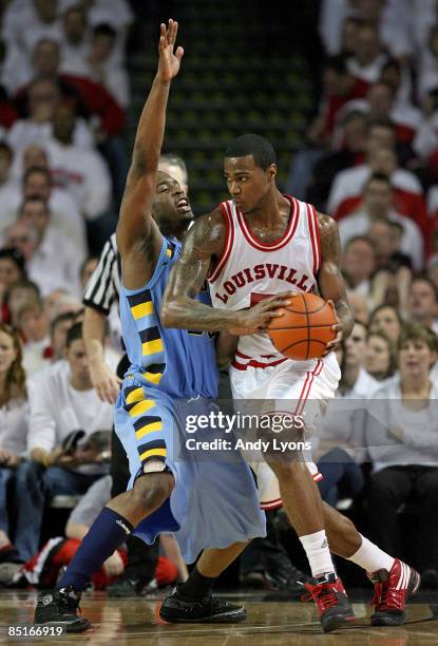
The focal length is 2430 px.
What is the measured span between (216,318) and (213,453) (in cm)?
99

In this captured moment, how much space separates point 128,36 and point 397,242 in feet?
18.5

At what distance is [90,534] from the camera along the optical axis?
30.3ft

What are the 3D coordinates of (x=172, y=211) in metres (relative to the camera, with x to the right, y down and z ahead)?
(-0.20, -0.48, 10.59)

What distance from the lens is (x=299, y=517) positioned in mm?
9156

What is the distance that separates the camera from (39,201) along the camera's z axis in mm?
19312

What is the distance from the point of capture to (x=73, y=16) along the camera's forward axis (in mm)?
23312

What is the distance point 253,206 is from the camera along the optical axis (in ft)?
31.5

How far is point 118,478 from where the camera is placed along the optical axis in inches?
454

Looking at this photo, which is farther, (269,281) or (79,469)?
(79,469)

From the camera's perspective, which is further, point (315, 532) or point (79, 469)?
point (79, 469)

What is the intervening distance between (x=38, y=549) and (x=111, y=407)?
38.6 inches

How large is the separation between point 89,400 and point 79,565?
192 inches

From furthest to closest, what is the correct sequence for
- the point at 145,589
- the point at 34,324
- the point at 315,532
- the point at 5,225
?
the point at 5,225
the point at 34,324
the point at 145,589
the point at 315,532

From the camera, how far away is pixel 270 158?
378 inches

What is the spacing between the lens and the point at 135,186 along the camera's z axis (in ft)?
31.2

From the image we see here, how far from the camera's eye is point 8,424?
45.6ft

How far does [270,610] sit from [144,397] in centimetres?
158

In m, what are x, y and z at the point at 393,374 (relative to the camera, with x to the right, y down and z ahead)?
(1.06, 0.31, 14.84)

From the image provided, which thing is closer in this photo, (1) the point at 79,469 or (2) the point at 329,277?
(2) the point at 329,277

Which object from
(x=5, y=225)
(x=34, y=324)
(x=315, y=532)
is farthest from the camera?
(x=5, y=225)

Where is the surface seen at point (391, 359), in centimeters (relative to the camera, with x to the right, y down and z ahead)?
(105, 22, 1488)

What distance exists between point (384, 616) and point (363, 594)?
2445 mm
